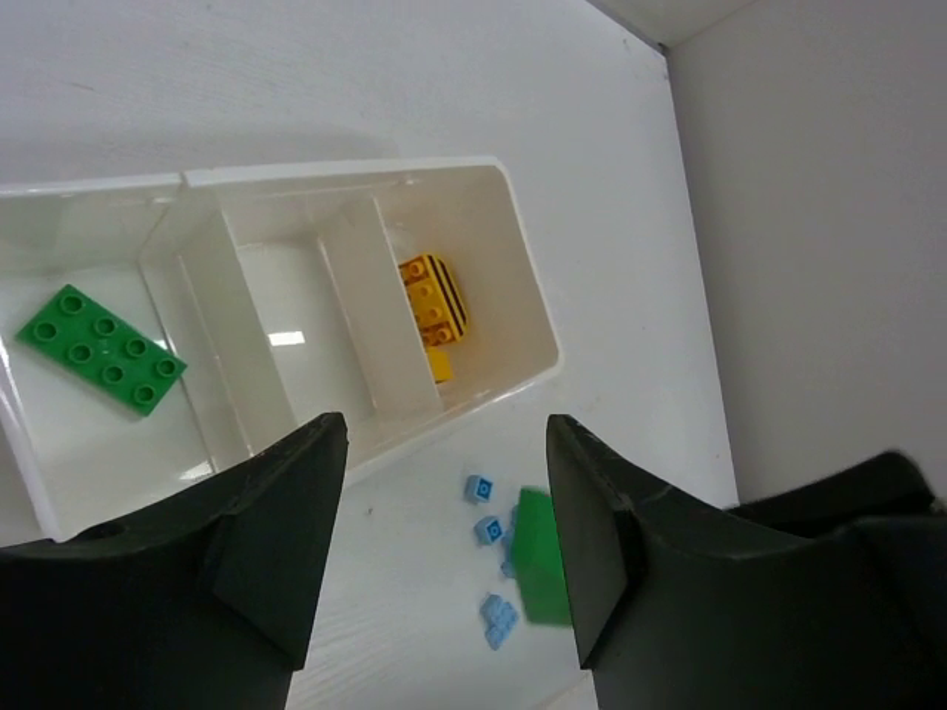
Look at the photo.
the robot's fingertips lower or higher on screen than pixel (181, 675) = higher
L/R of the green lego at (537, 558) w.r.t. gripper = right
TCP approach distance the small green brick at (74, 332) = 9.2 centimetres
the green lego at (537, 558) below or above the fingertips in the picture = below
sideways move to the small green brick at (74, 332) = 17.5 centimetres left
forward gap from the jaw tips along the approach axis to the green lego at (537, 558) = 8.4 centimetres
